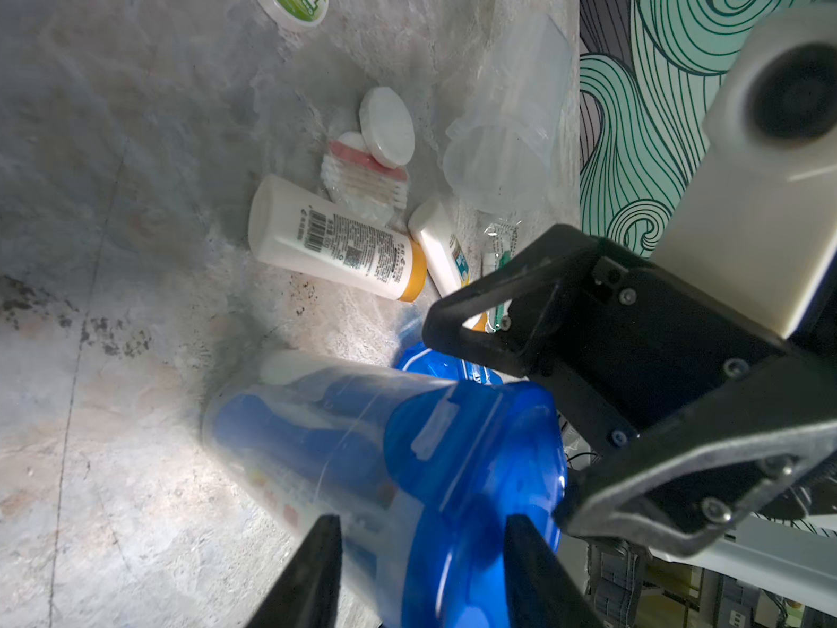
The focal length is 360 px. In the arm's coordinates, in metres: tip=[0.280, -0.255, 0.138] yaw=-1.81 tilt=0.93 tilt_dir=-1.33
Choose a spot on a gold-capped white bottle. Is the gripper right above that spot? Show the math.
Gold-capped white bottle: at (330, 243)
Spot straight below the gripper: (419, 527)
Gap right in the image ~ 0.048 m (measured in the arm's xy plane; from this camera angle, the point appears left of the landing spot)
Gap up in the image ~ 0.083 m
Image right, in the arm's axes = (cos(yaw), sin(yaw)) = (cos(-1.81), sin(-1.81)) = (-0.237, -0.972)
Image up, in the arm's axes = (-sin(yaw), cos(yaw)) = (0.972, -0.237)
Move = gap right * image right + gap up * image up = 0.048 * (-0.237, -0.972) + 0.083 * (0.972, -0.237) = (0.069, -0.066) m
New position = tip + move = (0.280, -0.255) + (0.069, -0.066) = (0.349, -0.321) m
Length of the move = sqrt(0.069**2 + (-0.066)**2) = 0.095 m
Lined up (within 0.02 m)? 0.095 >= 0.02, so no
